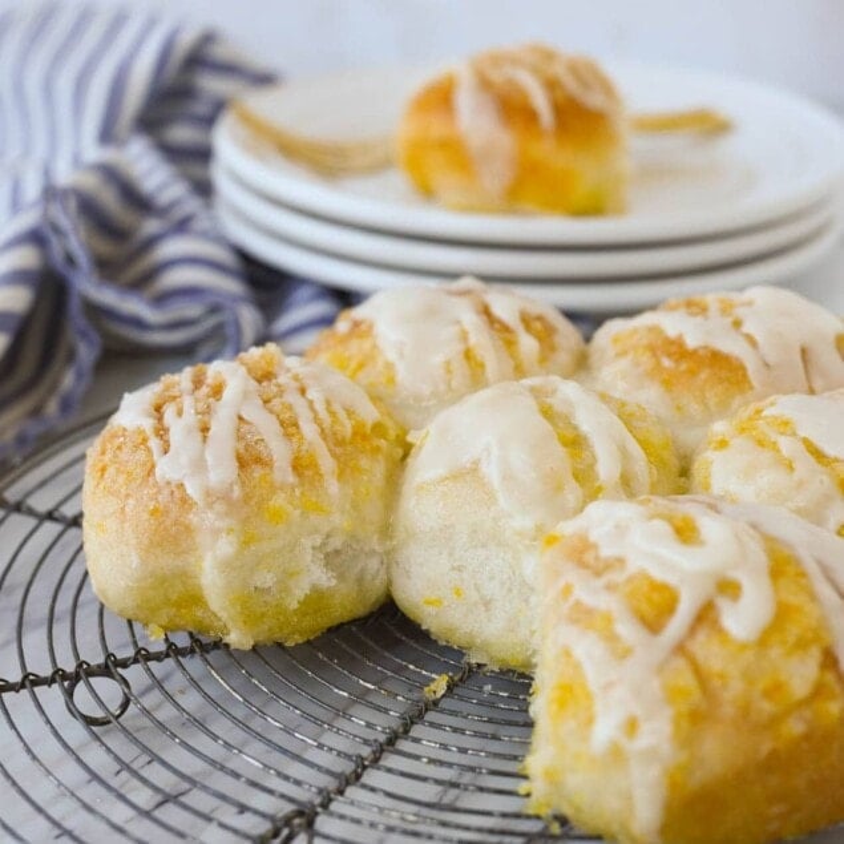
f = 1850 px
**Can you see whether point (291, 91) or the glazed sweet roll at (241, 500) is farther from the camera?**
point (291, 91)

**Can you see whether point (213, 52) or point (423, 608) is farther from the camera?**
point (213, 52)

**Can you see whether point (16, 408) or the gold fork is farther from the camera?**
gold fork

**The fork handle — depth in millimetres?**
648

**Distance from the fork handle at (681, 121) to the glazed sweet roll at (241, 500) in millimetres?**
305

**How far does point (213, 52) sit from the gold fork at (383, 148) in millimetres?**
83

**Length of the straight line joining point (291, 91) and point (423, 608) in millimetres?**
310

